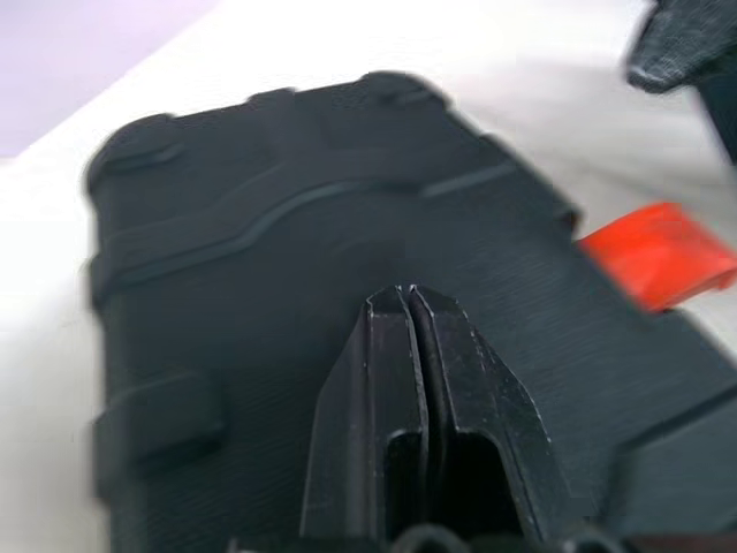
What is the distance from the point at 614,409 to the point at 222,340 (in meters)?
0.08

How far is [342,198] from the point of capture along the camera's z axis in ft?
0.43

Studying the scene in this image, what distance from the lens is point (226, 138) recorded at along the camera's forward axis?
151 mm

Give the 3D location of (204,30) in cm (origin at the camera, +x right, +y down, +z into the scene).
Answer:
(-10.9, -16.5, 29.8)

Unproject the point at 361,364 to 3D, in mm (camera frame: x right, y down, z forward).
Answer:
(-1, 12, 67)

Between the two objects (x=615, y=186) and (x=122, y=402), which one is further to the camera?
(x=615, y=186)

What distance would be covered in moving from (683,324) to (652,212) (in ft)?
0.12

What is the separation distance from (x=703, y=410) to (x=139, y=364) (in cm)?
11.6

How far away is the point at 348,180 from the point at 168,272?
0.06 metres

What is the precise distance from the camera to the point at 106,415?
9.3 cm

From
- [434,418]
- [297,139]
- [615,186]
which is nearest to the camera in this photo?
[434,418]

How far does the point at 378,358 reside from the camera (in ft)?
0.22

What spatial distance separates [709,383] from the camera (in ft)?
0.31

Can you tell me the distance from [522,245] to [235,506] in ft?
0.29

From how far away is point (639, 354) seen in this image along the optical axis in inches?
3.94

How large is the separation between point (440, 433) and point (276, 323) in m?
0.05

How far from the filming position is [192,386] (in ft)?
0.30

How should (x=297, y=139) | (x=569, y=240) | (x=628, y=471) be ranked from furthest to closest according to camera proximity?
(x=297, y=139) → (x=569, y=240) → (x=628, y=471)

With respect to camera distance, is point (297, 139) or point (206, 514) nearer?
point (206, 514)

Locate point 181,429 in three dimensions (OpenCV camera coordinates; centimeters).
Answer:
(-3.6, 2.9, 8.7)

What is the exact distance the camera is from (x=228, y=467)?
3.34 inches

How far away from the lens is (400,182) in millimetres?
136

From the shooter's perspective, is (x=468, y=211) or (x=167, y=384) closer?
(x=167, y=384)
